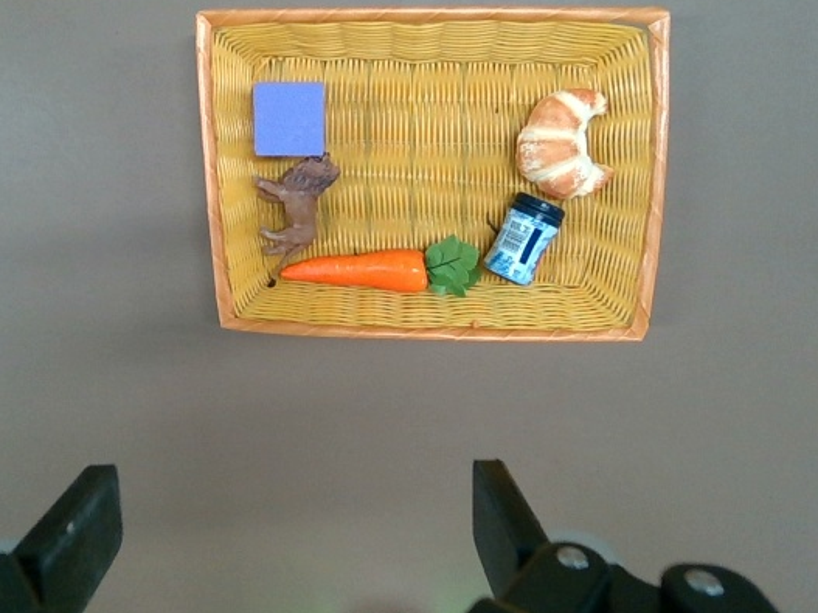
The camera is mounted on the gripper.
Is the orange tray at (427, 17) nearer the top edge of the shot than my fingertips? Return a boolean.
True

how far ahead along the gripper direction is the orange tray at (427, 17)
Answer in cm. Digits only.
35.2

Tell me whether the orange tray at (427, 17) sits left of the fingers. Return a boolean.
False

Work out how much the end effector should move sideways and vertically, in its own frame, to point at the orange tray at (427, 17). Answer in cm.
8.7 to the right / 21.2 up

